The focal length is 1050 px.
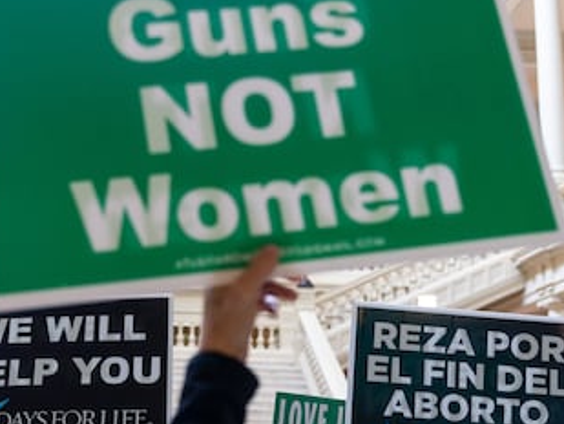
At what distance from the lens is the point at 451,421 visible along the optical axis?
12.9 feet

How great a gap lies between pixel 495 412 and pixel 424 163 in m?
2.50

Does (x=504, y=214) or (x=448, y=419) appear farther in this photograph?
(x=448, y=419)

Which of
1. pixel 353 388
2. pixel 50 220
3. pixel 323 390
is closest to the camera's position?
pixel 50 220

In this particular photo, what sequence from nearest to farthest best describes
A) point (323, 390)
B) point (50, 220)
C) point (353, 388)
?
point (50, 220) → point (353, 388) → point (323, 390)

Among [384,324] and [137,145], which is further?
[384,324]

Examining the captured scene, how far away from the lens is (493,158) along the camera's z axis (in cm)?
171

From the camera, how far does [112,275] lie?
1.52m

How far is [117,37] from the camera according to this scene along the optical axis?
1634 millimetres

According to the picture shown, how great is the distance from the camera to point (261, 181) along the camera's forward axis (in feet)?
5.21

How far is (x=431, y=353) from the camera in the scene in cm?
399

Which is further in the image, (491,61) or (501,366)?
(501,366)

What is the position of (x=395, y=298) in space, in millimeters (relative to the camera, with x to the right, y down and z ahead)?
(1734, 1341, 16487)

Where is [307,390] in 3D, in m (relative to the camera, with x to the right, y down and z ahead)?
(0.34, 2.35, 13.98)

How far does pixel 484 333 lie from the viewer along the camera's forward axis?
409 centimetres

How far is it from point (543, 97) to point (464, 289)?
10.1 ft

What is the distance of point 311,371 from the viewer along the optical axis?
1423cm

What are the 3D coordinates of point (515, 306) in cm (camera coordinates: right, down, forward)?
(352, 143, 1640)

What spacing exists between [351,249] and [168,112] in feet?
1.13

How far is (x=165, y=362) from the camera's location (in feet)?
12.9

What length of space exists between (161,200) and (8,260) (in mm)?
242

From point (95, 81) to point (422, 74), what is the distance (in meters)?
0.52

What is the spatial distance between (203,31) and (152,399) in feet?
7.97
